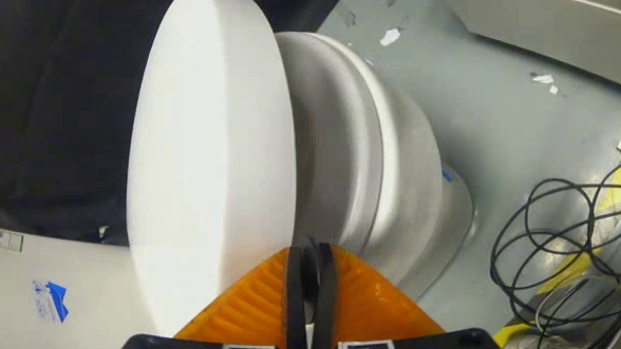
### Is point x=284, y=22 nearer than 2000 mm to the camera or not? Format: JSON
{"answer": true}

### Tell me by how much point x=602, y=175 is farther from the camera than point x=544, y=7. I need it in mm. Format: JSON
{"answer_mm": 115}

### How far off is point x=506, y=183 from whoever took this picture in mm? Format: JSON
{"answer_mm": 538}

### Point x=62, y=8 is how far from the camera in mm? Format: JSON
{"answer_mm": 579}

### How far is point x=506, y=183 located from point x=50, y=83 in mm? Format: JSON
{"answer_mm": 1078}

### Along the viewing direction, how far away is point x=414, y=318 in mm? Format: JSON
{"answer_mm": 96}

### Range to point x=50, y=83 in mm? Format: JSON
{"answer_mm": 695}

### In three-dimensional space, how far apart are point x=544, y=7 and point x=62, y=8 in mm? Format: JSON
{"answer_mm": 957}

